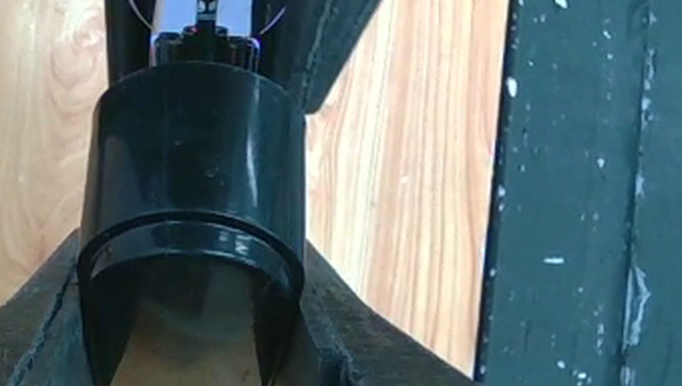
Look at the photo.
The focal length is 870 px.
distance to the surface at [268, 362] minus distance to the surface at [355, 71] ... -22 centimeters
